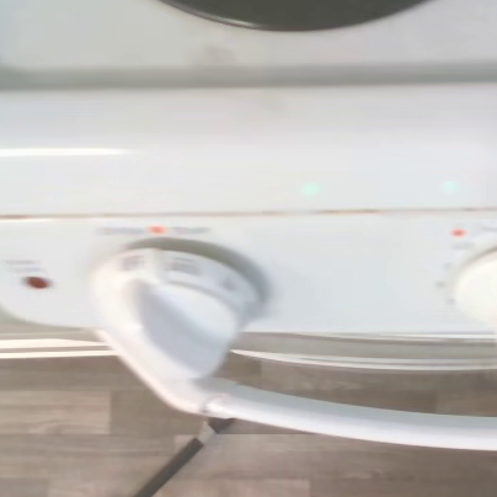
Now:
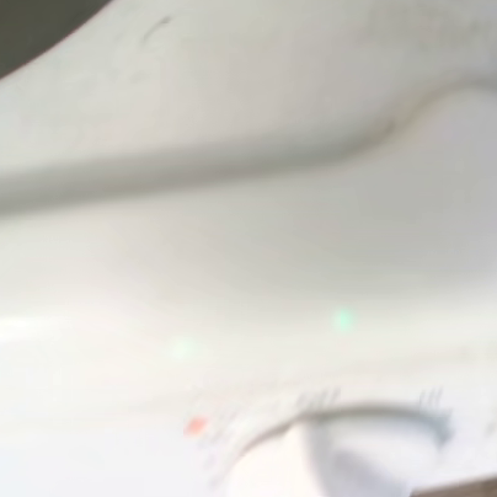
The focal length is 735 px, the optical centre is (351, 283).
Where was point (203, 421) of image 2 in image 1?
[462, 232]
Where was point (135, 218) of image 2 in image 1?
[477, 95]
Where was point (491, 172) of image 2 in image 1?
out of view
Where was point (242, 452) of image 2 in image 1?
[472, 261]
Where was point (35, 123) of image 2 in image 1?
[418, 38]
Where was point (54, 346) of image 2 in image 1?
[418, 159]
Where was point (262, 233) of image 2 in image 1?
out of view
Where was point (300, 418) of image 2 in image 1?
out of view
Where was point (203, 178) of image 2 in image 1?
out of view
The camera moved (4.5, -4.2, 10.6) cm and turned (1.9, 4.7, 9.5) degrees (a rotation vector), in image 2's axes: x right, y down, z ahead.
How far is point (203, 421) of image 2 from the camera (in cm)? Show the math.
In image 1: (462, 232)
Lens distortion: small
Without the rotation = (462, 232) rotated by (-1.9, -4.7, -9.5) degrees = (393, 244)
Shift in x = 393 − 203 = 190 px
Pixels from centre = 393 − 351 = 42 px
Depth = (focal length × move right − pixels from centre × move ahead) ÷ shift = (735 × 4.5 − 42 × 10.6) ÷ 190 = (3307.5 − 445.2) ÷ 190 = 2862.3 ÷ 190 = 15.1 cm
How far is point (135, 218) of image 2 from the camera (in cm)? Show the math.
In image 1: (477, 95)
Lens distortion: small
Without the rotation = (477, 95) rotated by (-1.9, -4.7, -9.5) degrees = (385, 109)
Shift in x = 385 − 135 = 250 px
Pixels from centre = 385 − 351 = 34 px
Depth = (focal length × move right − pixels from centre × move ahead) ÷ shift = (735 × 4.5 − 34 × 10.6) ÷ 250 = (3307.5 − 360.4) ÷ 250 = 2947.1 ÷ 250 = 11.8 cm
